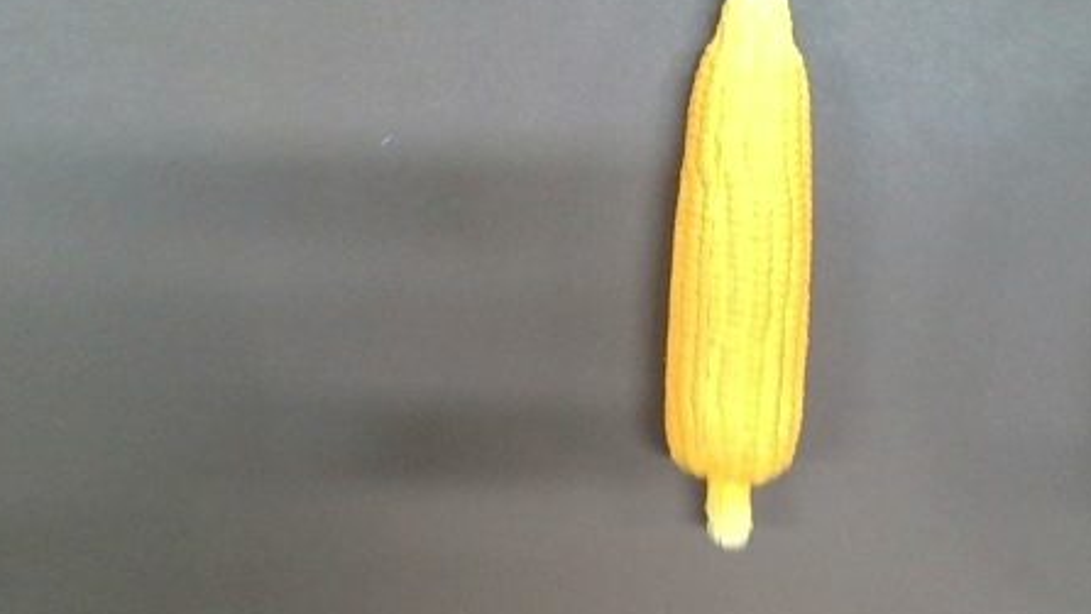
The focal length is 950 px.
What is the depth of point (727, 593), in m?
0.390
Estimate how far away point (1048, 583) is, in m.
0.388
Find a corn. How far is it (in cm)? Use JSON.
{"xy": [742, 223], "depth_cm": 30.8}
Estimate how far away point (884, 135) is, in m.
0.337
